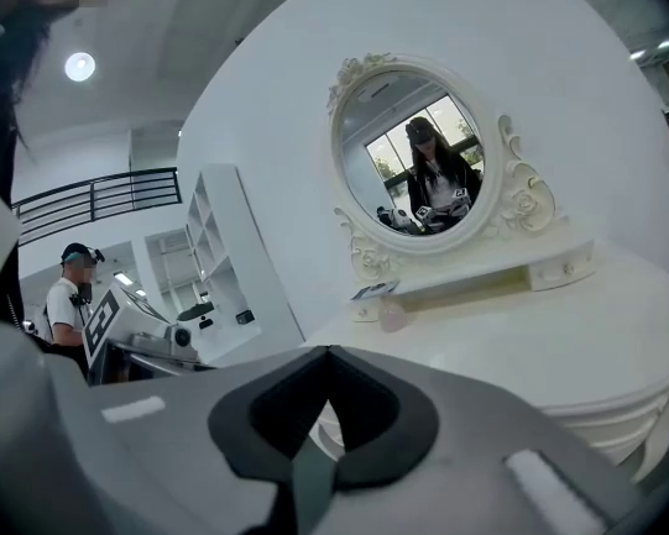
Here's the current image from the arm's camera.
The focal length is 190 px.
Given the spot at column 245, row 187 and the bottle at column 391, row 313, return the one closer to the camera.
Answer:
the bottle at column 391, row 313
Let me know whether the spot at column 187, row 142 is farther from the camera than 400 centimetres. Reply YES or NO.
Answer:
NO
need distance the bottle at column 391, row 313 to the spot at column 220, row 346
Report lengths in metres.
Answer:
~1.089 metres
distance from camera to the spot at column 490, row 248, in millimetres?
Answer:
~422 millimetres
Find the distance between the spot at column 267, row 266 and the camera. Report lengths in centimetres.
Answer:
~115.9 centimetres
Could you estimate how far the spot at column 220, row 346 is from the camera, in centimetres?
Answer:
~103.3 centimetres
